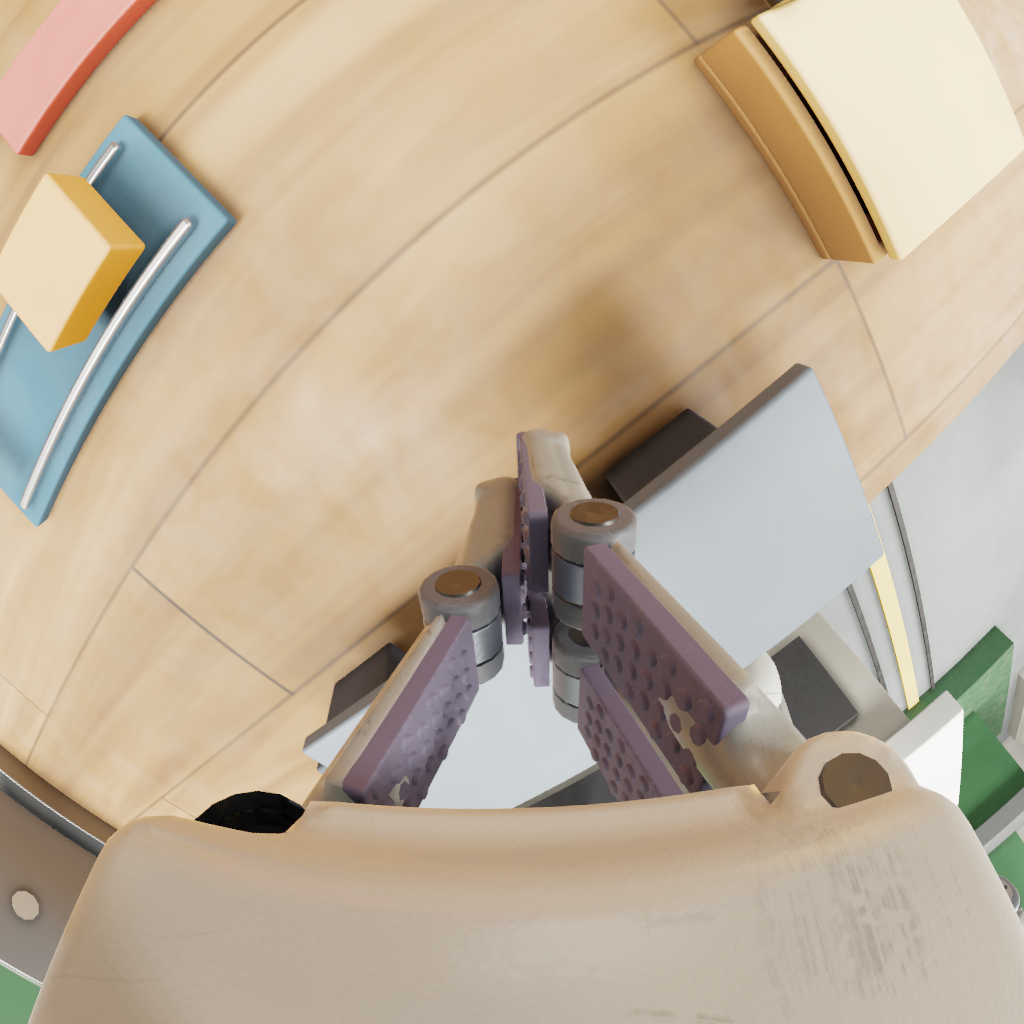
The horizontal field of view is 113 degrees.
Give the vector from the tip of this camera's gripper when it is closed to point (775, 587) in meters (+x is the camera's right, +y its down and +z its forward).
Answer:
(0.099, 0.024, 0.051)

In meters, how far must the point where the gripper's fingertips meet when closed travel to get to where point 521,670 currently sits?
0.076

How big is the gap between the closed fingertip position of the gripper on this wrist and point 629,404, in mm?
116

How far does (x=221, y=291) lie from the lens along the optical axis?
180mm

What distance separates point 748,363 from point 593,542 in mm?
182

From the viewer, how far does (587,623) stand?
0.084 meters

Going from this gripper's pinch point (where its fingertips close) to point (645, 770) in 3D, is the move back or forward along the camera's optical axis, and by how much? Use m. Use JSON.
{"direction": "back", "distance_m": 0.060}

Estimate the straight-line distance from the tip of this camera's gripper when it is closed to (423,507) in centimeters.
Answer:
11.2

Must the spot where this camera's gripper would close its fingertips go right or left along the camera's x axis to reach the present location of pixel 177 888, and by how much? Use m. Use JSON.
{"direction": "left", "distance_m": 0.029}

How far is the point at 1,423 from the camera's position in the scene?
0.173 meters

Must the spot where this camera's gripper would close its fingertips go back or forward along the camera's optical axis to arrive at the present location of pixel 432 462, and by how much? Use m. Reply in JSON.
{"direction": "forward", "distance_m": 0.094}

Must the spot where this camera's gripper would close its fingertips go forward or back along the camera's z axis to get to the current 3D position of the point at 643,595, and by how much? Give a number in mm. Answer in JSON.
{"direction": "back", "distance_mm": 63}

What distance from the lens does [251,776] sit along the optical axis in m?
0.313

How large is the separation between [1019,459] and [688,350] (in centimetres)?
218.5

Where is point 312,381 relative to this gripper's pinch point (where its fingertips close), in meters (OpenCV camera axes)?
(-0.087, -0.060, 0.072)

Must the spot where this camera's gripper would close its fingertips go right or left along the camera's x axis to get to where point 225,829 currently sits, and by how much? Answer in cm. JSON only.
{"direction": "left", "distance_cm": 2.9}

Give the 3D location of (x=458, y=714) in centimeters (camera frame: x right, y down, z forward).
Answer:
(-0.9, 3.5, 8.4)

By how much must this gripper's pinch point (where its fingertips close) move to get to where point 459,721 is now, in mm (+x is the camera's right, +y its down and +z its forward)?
(-12, 31, -46)

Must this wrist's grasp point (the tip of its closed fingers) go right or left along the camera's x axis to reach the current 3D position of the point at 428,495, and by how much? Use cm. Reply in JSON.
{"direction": "left", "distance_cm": 4.0}

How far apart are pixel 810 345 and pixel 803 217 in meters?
0.063
